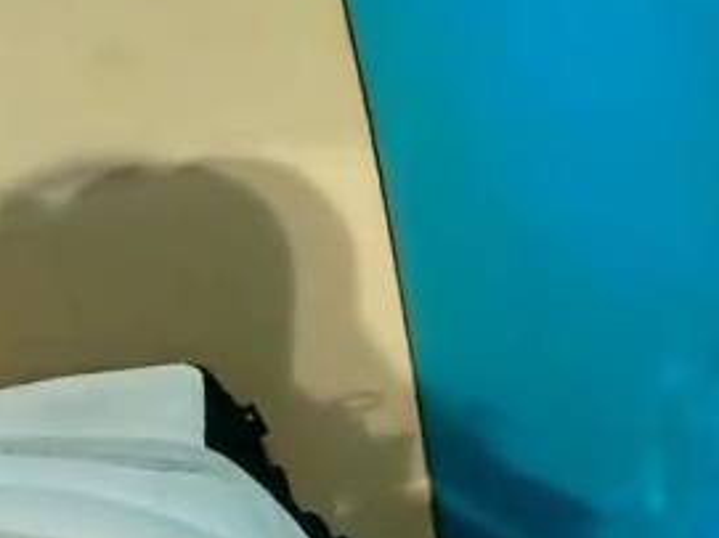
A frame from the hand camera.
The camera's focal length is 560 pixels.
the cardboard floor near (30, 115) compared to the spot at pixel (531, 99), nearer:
the spot at pixel (531, 99)
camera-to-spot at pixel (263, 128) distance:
16 centimetres
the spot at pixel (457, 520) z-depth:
16 centimetres
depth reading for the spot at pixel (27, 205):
14 centimetres
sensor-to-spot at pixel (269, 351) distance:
16 centimetres
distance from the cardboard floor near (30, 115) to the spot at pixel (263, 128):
7 centimetres
